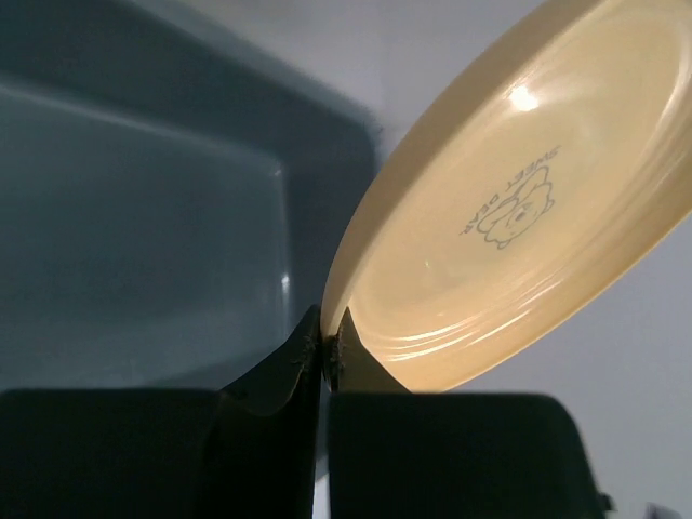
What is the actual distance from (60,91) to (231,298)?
262 mm

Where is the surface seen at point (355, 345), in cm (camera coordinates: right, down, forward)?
(0.2, 2.0, 10.4)

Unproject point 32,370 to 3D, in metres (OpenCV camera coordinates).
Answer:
(-0.237, 0.081, 0.318)

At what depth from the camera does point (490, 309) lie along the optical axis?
21.5 cm

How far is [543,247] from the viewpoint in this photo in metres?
0.202

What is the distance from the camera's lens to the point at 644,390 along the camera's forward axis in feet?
2.242

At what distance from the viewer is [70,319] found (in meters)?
0.343

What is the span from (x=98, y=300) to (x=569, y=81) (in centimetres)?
37.8

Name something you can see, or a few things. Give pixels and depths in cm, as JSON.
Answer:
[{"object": "plate", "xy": [519, 205], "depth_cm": 16.3}, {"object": "bin", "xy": [130, 216], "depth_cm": 39.3}]

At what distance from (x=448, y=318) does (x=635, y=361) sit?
0.660 metres

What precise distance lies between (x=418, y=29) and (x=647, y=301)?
0.558 metres

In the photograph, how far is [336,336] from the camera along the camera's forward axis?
0.364 ft

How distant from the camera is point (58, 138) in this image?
34.0 cm

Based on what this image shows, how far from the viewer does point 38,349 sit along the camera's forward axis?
12.64 inches

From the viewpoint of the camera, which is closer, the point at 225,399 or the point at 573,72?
the point at 225,399

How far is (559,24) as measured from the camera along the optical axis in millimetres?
82

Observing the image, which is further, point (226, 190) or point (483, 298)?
point (226, 190)

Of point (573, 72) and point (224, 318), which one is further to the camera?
point (224, 318)
